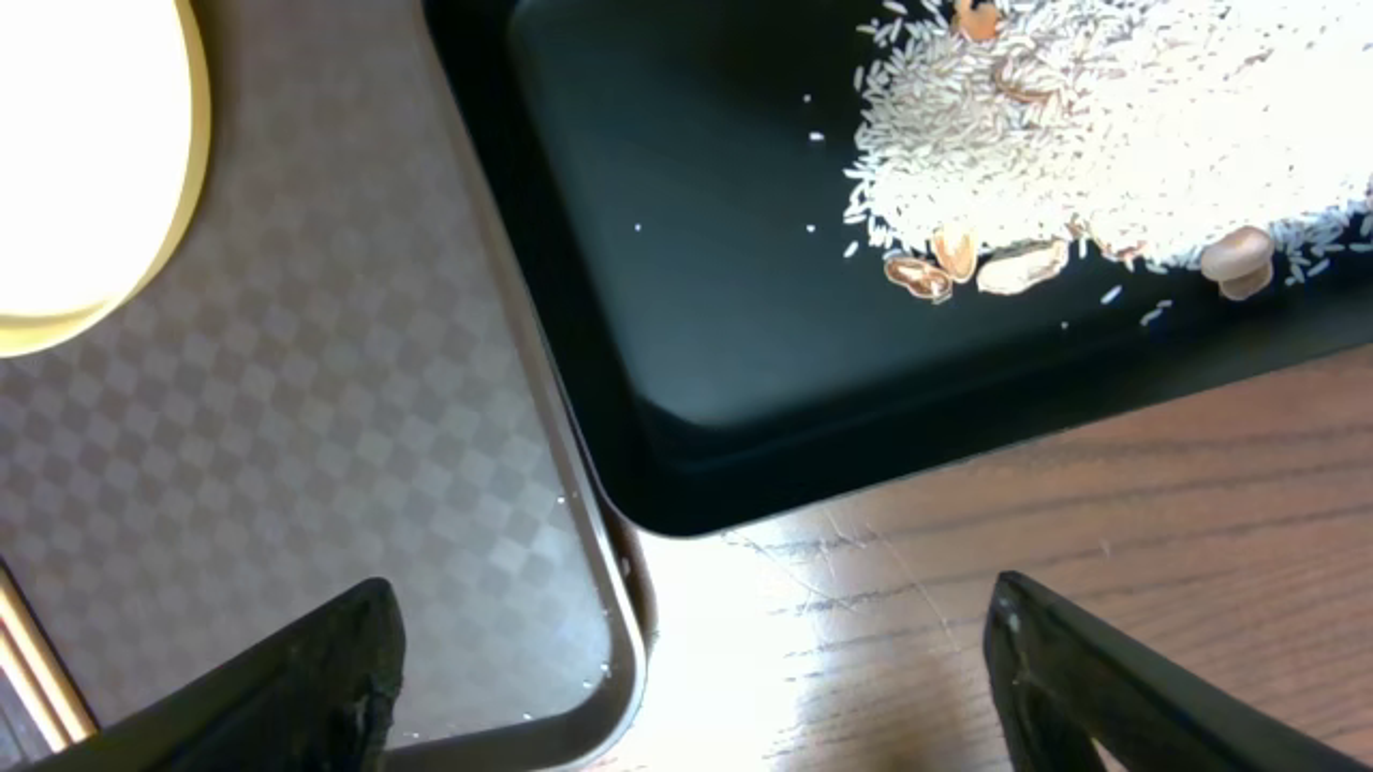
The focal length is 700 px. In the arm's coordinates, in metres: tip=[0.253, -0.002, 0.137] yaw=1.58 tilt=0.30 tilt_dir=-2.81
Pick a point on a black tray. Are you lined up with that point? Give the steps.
Black tray: pixel (775, 384)
Where the gripper would land: (724, 422)
Gap right in the picture ≈ 0.017 m
Gap up in the picture ≈ 0.013 m
Picture right, in the arm's axes = (cos(yaw), sin(yaw)) = (cos(1.58), sin(1.58)) = (-0.009, 1.000)
Picture up, in the arm's axes = (-sin(yaw), cos(yaw)) = (-1.000, -0.009)
Move = gap right * picture right + gap up * picture up = 0.017 * (-0.009, 1.000) + 0.013 * (-1.000, -0.009) = (-0.013, 0.017) m
Target = tip + move = (0.253, -0.002) + (-0.013, 0.017) = (0.240, 0.015) m
Length of the move = sqrt((-0.013)^2 + 0.017^2) = 0.021 m
Lined up (within 0.02 m)? 0.021 >= 0.02, so no
